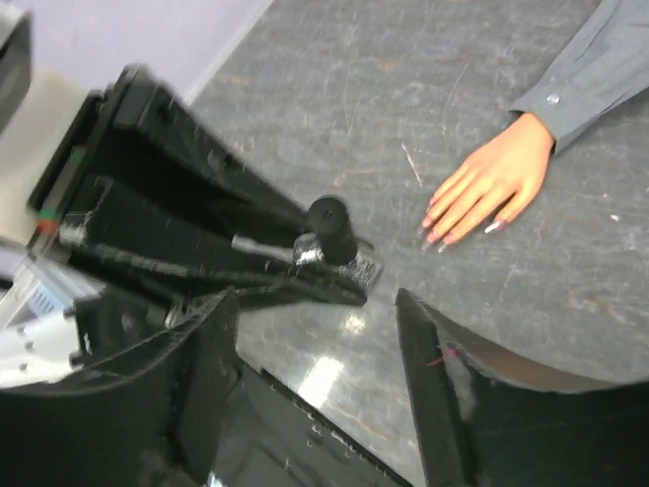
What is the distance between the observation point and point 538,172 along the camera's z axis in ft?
1.44

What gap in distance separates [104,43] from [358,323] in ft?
1.70

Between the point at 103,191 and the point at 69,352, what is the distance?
0.29 m

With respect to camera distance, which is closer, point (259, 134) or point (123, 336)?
point (123, 336)

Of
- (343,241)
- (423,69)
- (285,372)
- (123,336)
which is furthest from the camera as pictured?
(423,69)

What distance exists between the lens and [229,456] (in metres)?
0.44

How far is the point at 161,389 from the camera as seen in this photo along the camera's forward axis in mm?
79

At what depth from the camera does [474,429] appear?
0.249 ft

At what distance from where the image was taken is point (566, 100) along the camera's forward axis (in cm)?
43.4

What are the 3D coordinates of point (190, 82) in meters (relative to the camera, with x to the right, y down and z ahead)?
(-0.220, -0.269, 0.655)

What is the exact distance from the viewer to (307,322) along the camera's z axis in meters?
0.47

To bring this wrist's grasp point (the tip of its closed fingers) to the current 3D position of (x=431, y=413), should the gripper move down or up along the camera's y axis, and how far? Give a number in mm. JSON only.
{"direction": "down", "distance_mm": 24}

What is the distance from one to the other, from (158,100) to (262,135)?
18.14 inches

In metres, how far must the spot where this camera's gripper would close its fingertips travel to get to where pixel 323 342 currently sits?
0.32

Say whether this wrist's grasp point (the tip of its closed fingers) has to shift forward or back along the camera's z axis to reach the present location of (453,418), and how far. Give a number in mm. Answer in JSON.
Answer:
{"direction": "back", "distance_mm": 62}

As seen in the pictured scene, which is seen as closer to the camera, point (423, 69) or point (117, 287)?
point (117, 287)

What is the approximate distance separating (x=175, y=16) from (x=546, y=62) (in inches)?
21.43

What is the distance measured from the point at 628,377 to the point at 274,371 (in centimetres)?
35.9

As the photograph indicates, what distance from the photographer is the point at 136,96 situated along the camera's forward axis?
0.456 feet

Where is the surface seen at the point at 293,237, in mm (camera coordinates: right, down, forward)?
(-14, -3, 190)

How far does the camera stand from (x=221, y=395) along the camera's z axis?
12.5 cm

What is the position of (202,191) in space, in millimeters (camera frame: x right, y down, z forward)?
(-51, -22, 167)

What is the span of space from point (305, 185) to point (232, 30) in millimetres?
352

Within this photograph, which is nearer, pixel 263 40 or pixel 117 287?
pixel 117 287

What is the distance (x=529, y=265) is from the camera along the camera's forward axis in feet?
1.41

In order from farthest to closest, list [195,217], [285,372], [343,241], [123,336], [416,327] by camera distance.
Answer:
1. [285,372]
2. [123,336]
3. [195,217]
4. [343,241]
5. [416,327]

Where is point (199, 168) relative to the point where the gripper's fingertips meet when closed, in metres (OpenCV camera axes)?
(-0.046, -0.050, 0.005)
